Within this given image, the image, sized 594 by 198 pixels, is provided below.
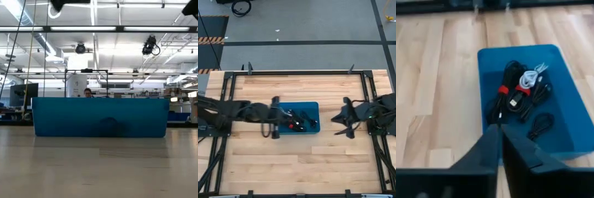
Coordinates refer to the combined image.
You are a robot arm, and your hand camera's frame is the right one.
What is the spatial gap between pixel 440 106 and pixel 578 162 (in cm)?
30.5

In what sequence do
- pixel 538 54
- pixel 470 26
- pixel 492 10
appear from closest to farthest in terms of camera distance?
pixel 538 54, pixel 470 26, pixel 492 10

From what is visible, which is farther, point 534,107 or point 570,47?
point 570,47

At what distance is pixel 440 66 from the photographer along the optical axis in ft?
1.550

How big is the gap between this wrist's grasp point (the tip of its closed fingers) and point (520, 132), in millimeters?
268

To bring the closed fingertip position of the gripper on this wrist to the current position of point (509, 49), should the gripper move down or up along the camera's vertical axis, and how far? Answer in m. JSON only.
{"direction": "up", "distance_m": 0.134}

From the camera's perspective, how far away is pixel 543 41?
1.760 feet

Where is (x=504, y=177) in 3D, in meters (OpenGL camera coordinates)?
(0.017, -0.141, -0.320)

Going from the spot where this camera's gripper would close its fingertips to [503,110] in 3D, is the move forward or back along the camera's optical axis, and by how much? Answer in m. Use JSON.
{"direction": "forward", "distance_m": 0.263}

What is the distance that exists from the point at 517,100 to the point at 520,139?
301 mm

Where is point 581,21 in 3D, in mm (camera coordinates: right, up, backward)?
(281, 252, -594)

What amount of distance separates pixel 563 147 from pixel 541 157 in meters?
0.319

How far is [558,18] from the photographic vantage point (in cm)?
60.4

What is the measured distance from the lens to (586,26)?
579 mm

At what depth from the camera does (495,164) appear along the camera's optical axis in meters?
0.061

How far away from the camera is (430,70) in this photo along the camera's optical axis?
0.464 meters

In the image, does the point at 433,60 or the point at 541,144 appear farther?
the point at 433,60

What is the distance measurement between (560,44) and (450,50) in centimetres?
32.0

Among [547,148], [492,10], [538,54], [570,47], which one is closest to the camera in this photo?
[547,148]

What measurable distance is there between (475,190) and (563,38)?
1.926 feet

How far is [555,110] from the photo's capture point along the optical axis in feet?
1.315

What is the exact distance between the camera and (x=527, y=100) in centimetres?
39.4

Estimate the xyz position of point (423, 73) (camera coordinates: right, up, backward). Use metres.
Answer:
(-0.188, 0.065, -0.456)

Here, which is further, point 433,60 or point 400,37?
point 400,37

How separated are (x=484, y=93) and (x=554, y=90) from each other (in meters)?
0.165

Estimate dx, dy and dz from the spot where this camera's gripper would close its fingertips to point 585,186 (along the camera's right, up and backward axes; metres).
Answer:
(0.014, 0.002, 0.072)

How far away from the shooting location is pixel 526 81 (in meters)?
0.394
